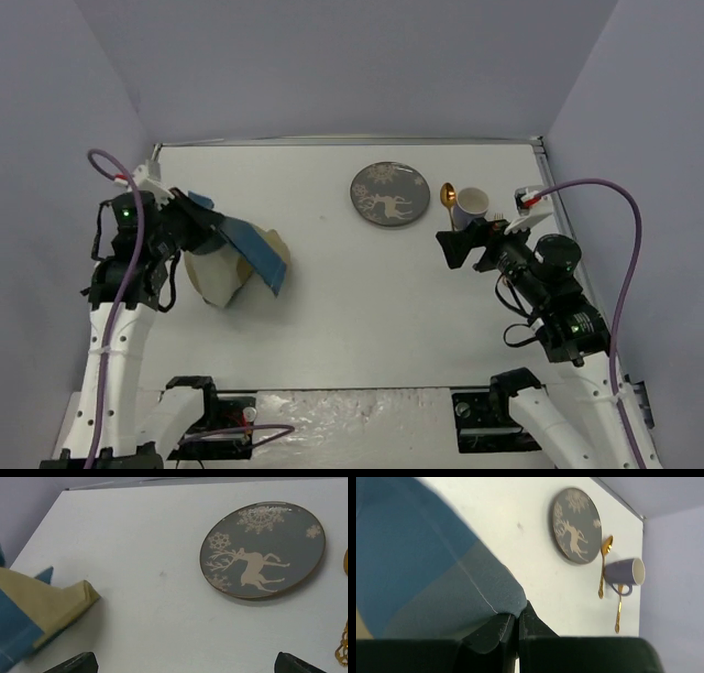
How far is the placemat at (8,612) laterally from where the fingertips are?
Close to 251 mm left.
With 400 mm more along my pointing direction, would I still be short of the placemat at (8,612)? (Y/N)
N
